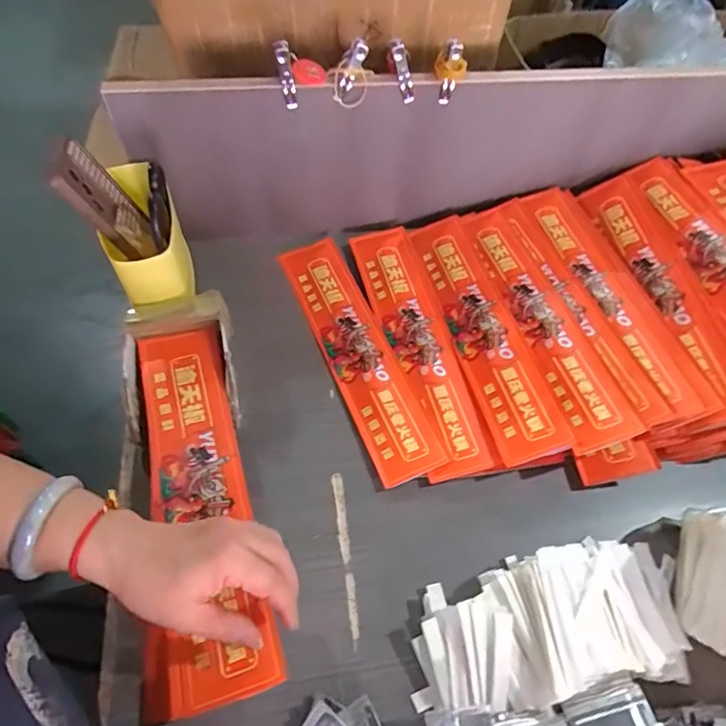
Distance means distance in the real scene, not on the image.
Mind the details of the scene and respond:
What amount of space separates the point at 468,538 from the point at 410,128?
45.0 cm

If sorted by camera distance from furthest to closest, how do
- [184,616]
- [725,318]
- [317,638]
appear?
[725,318]
[317,638]
[184,616]

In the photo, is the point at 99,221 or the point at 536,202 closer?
the point at 99,221

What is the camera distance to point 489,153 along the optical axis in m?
0.60

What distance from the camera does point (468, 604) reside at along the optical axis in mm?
406

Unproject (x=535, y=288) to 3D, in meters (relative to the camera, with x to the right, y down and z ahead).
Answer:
(0.198, -0.086, 0.578)

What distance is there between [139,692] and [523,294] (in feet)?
1.73

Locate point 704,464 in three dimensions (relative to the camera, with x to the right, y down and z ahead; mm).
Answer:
(362, 107, 533)

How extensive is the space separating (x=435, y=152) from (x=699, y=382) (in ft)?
1.23

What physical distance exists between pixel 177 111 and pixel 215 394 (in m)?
0.31

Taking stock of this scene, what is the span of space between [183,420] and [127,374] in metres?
0.07

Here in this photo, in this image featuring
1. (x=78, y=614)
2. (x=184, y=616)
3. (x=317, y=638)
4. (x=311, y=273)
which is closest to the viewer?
(x=184, y=616)

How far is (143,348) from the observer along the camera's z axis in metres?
0.53

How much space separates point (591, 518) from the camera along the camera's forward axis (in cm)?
49.6

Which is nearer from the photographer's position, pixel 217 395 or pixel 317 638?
pixel 317 638

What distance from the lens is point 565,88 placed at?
55.0cm

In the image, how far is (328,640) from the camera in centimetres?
42.7

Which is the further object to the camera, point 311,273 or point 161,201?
point 311,273

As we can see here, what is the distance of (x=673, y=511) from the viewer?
0.50 metres

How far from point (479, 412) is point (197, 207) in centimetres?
51.5

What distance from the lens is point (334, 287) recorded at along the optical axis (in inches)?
24.48

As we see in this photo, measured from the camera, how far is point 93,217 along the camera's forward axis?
490mm

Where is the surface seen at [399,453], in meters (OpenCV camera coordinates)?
(0.037, 0.091, 0.505)
